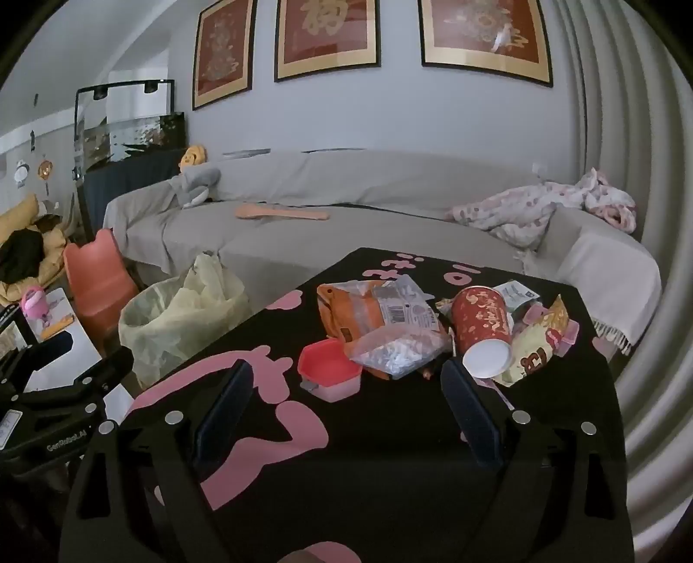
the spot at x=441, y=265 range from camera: 55.1 cm.
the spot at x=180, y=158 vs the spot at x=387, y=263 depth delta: 115.0 cm.
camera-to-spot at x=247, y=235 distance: 92.6 cm.
